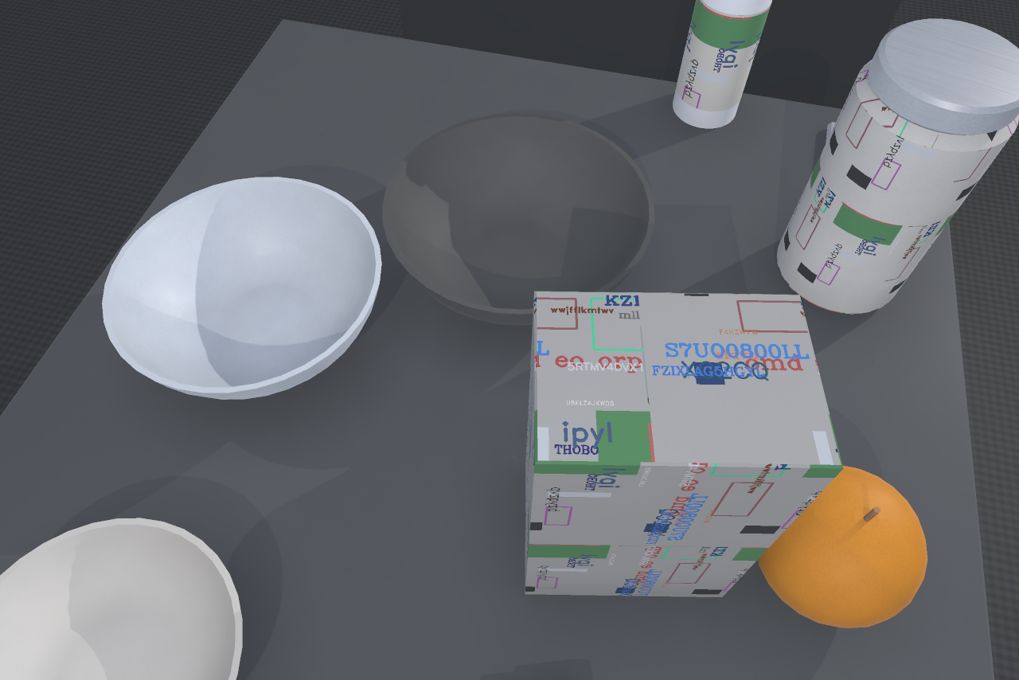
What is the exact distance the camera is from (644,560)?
296 mm

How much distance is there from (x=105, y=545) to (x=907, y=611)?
0.368 meters

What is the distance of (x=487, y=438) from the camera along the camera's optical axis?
1.269ft

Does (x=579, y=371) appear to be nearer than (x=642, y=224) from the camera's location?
Yes

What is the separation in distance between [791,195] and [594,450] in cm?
33.4

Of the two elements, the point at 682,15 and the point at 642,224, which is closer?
the point at 642,224

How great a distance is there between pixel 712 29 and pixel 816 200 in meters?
0.144

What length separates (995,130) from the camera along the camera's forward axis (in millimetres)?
323

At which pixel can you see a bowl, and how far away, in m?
(243, 287), 0.435 m

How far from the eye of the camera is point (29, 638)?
1.059 feet

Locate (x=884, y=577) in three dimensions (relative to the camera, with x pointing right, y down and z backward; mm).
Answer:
(148, 94, -290)

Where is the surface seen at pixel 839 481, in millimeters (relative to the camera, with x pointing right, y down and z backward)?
(139, 60, -311)

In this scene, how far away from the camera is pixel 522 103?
53.3 centimetres

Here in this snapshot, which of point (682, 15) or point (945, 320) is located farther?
point (682, 15)

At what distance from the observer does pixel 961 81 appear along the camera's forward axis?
0.317m

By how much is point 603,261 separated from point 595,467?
0.760 feet

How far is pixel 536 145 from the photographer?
45.9 centimetres

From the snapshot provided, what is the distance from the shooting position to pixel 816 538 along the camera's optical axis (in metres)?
0.298
